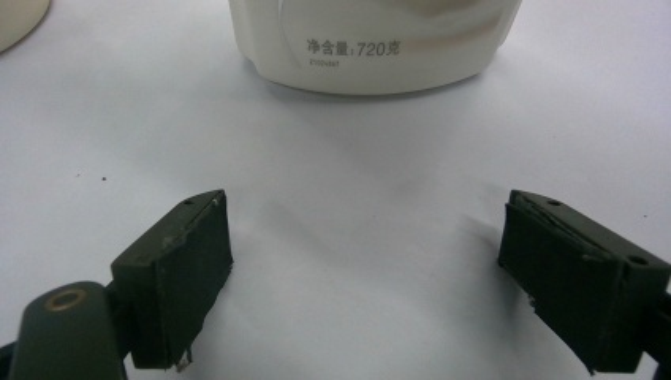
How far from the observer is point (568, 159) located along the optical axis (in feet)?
0.388

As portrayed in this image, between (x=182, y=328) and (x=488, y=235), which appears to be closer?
(x=182, y=328)

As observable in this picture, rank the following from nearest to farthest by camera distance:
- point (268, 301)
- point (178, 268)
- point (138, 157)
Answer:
1. point (178, 268)
2. point (268, 301)
3. point (138, 157)

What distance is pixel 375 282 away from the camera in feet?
0.325

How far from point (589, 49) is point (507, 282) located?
111 millimetres

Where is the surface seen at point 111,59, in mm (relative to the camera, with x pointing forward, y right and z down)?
(141, -92, -54)

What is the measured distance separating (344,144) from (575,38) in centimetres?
11.3

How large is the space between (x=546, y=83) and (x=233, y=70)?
124 mm

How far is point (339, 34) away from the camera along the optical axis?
10.2cm

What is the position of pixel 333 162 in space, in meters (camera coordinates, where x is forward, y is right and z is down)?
(0.118, -0.001, -0.009)

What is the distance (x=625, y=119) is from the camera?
126mm

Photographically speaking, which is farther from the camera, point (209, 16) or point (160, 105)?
point (209, 16)

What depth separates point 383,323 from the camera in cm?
9.4

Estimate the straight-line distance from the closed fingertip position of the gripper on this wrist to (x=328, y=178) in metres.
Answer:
0.015

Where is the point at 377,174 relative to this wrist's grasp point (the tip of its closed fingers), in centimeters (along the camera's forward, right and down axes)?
(0.3, 0.5, -1.1)

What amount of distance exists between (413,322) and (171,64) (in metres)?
0.132

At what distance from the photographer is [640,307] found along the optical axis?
57mm

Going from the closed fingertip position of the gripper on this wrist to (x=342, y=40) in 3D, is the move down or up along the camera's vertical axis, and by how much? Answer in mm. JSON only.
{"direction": "up", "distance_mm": 52}

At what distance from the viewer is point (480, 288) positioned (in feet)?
0.322

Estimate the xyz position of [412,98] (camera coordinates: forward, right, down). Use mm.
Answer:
(130, 29, -34)

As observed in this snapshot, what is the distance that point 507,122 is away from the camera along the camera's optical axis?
0.411ft

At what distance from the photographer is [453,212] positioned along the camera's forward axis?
0.109 m

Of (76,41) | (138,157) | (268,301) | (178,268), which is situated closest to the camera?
(178,268)

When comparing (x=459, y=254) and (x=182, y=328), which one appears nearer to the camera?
(x=182, y=328)

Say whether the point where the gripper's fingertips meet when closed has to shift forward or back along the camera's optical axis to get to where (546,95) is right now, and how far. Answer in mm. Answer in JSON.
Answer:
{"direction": "forward", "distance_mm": 19}

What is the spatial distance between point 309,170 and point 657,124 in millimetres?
128
